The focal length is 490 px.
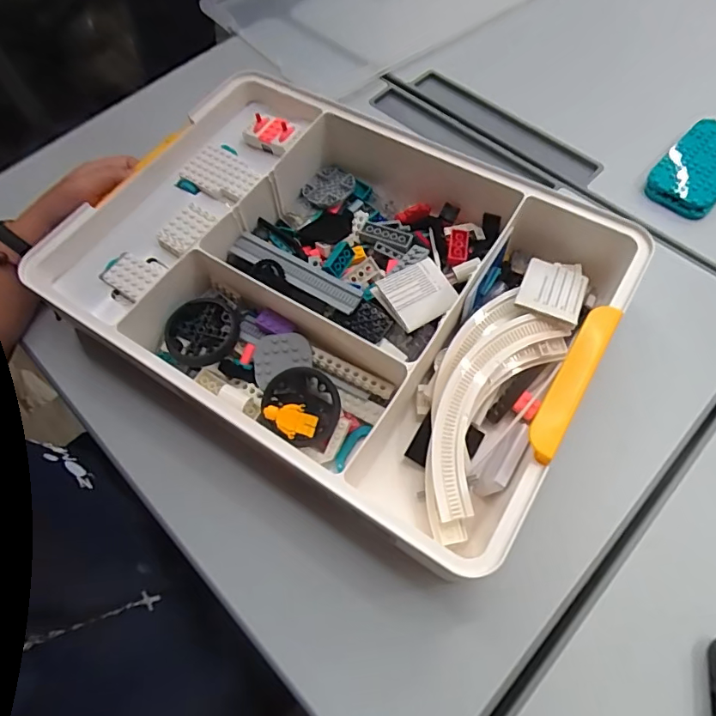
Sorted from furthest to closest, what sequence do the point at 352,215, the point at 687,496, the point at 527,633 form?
1. the point at 352,215
2. the point at 687,496
3. the point at 527,633

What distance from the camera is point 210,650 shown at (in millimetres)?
325

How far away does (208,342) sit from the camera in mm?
397

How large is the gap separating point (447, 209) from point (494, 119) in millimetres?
165

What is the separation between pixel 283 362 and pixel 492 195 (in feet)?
0.767

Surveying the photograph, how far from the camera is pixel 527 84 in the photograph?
68.5 centimetres

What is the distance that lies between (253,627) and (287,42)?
669mm

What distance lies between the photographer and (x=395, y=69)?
0.587 meters

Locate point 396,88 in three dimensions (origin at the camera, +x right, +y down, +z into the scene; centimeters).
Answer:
(4.6, -32.4, 58.5)

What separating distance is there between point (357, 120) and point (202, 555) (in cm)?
39.7

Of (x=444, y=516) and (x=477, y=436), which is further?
(x=477, y=436)

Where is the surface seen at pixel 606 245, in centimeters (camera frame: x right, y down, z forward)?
(20.6, -9.4, 40.2)

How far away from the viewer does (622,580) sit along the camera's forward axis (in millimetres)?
343

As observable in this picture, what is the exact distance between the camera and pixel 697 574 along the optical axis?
34.3 cm

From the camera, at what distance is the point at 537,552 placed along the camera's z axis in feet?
1.147

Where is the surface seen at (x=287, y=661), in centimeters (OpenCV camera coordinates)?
(-4.8, 20.5, 32.7)

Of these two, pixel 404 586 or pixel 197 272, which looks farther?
pixel 197 272

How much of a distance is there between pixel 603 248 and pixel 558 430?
0.186m

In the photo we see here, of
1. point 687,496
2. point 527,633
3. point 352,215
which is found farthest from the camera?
point 352,215

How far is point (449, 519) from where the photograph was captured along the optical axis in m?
0.335

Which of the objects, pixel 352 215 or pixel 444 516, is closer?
pixel 444 516

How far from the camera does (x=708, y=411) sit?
0.390 m

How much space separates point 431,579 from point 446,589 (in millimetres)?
12
